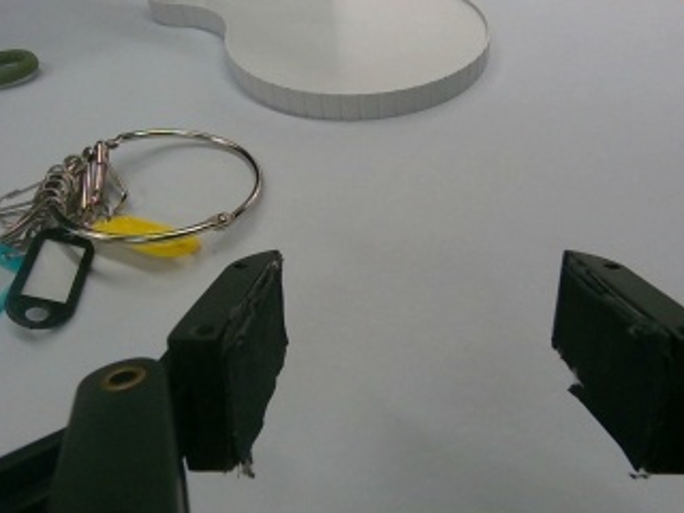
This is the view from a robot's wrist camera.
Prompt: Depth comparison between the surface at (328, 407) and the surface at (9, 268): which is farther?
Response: surface at (9, 268)

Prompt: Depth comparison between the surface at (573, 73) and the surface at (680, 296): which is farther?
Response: surface at (573, 73)

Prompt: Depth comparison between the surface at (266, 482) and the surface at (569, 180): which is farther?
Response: surface at (569, 180)

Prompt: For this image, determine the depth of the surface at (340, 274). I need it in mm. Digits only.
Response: 189

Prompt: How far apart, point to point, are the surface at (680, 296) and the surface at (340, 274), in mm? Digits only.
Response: 134

